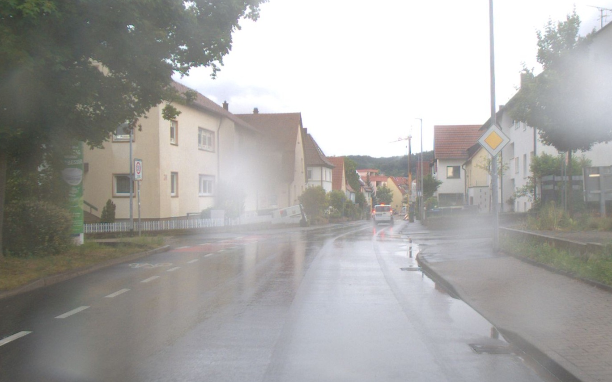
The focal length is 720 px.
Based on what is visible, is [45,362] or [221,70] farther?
[221,70]

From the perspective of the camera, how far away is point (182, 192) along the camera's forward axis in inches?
1660

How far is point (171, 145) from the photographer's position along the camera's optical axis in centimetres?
4037

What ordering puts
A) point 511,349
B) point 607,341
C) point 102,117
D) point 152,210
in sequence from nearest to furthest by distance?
1. point 607,341
2. point 511,349
3. point 102,117
4. point 152,210

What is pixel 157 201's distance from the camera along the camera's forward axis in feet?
127

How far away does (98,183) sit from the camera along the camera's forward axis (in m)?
39.1

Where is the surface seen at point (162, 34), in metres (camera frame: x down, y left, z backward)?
(-3.20, 3.09, -15.72)

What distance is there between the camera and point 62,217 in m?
17.1

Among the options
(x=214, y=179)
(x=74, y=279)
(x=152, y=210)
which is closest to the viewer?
(x=74, y=279)

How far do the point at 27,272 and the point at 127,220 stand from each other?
2611cm

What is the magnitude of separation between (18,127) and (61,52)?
2.75m

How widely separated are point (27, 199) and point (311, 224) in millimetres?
47738

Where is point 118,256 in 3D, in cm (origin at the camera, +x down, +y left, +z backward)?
(152, 453, -1773)

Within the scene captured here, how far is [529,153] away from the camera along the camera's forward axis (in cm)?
4017

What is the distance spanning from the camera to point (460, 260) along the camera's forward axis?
58.2 ft

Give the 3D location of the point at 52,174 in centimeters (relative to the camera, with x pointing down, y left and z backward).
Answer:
(-42, 696, -2026)

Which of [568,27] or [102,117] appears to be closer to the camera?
[102,117]

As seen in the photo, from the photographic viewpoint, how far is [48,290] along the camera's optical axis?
12.3 meters

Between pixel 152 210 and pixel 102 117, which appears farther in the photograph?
pixel 152 210

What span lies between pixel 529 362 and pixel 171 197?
34.5m

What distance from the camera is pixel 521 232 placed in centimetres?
1787

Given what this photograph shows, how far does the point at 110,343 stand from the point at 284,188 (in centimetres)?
6274

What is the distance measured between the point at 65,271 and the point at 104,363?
7.69m
